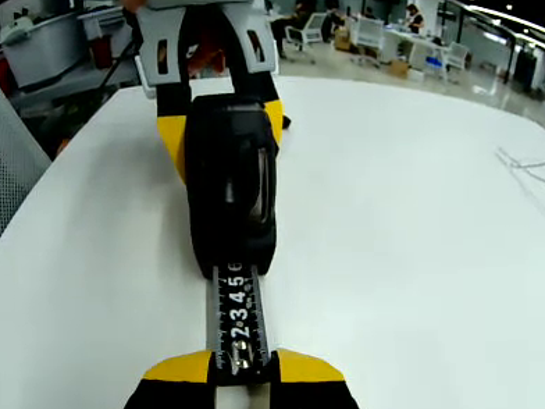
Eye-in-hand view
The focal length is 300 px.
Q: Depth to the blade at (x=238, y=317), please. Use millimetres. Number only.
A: 129
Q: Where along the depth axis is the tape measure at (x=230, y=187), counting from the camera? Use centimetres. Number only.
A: 14
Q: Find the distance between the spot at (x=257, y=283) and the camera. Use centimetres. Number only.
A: 15
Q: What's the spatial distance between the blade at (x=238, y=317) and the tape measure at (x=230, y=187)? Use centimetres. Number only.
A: 6
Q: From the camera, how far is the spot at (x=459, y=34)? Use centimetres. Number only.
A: 392
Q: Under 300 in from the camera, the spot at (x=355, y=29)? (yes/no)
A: Yes
